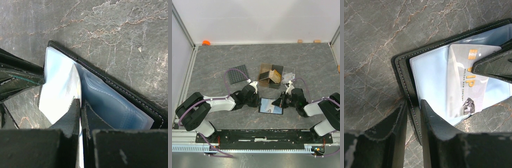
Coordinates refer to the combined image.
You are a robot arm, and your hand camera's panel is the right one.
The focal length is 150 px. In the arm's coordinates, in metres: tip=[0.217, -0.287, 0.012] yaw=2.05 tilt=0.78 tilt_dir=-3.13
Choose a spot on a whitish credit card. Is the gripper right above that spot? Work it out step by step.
Whitish credit card: at (465, 81)
Going straight down, the gripper lands at: (411, 101)
Offset right in the picture ≈ 0.066 m
Offset up in the picture ≈ 0.017 m
Picture right, in the arm's axes = (cos(yaw), sin(yaw)) = (cos(2.05), sin(2.05)) = (-0.461, 0.887)
Picture up, in the arm's axes = (-sin(yaw), cos(yaw)) = (-0.887, -0.461)
Move = offset right × picture right + offset up × picture up = 0.066 × (-0.461, 0.887) + 0.017 × (-0.887, -0.461) = (-0.046, 0.051) m
New position = tip + move = (0.217, -0.287) + (-0.046, 0.051) = (0.171, -0.236) m
Distance to move = √((-0.046)² + 0.051²) = 0.069 m
Lined up (within 0.02 m)? 0.069 ≥ 0.02, so no
